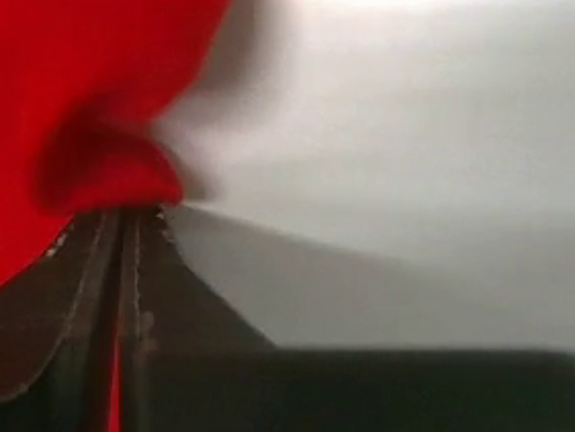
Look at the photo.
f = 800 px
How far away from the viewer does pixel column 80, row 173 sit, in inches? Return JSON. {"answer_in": 5.6}
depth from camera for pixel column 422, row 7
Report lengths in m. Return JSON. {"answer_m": 0.118}
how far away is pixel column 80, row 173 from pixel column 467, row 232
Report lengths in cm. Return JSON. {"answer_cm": 6.6}
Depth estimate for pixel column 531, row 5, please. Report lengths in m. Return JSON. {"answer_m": 0.114}
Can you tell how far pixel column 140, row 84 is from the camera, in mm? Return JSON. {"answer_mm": 132}
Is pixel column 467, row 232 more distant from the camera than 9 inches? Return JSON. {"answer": false}
